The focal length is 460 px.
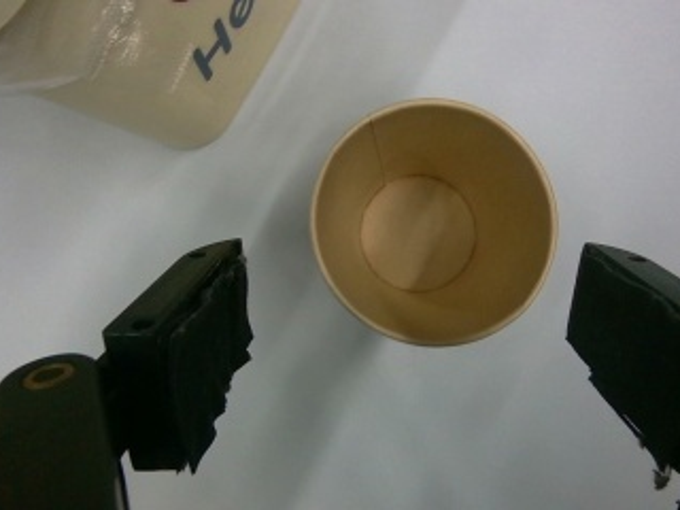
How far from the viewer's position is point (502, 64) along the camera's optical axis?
0.689 feet

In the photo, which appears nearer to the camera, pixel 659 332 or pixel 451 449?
pixel 659 332

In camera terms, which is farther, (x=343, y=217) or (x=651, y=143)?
(x=651, y=143)

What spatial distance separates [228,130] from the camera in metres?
0.225

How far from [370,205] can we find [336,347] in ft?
0.229

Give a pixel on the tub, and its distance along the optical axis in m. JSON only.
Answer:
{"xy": [151, 64], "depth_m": 0.145}

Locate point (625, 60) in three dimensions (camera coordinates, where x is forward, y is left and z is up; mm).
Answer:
(203, -132, 90)

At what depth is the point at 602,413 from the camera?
0.207 metres

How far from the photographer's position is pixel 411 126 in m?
0.151

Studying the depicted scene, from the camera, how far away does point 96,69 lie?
0.125 m

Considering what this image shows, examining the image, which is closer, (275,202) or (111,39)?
(111,39)

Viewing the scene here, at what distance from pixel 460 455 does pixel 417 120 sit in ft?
0.519

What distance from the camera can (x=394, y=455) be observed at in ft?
0.719

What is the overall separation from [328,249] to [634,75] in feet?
0.560

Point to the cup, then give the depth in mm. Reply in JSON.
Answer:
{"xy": [434, 222], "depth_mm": 214}

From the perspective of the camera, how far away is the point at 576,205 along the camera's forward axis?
0.207 m

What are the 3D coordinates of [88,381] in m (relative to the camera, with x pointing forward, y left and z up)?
(0.064, 0.034, -0.017)

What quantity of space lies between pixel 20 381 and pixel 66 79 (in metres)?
0.089

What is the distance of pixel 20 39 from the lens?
0.332 ft
